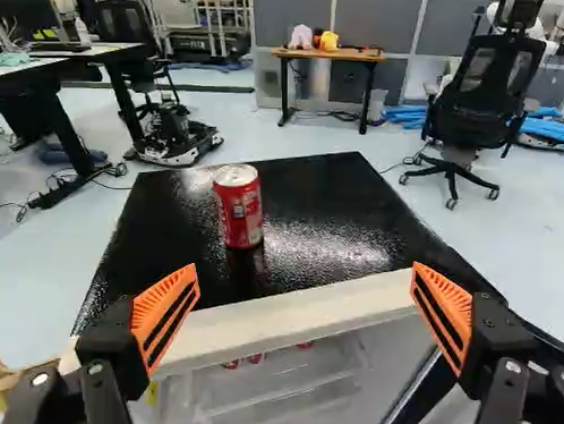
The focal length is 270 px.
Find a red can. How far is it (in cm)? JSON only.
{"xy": [237, 185], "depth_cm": 31.9}
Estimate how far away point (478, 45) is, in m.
1.412
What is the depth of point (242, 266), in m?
0.347
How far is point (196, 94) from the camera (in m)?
3.764
